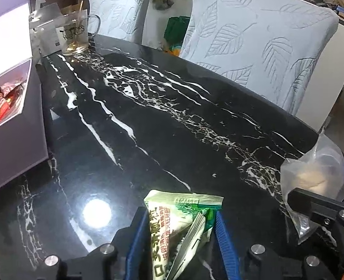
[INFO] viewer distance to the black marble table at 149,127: 189 millimeters.
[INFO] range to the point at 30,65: 217 millimeters.
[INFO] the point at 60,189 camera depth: 137 millimeters.
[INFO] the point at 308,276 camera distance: 45 millimeters.
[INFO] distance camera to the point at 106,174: 148 millimeters.
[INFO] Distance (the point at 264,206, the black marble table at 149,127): 128 millimeters.
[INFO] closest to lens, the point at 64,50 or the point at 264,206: The point at 264,206.
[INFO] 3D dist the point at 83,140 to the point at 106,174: 53 millimeters.
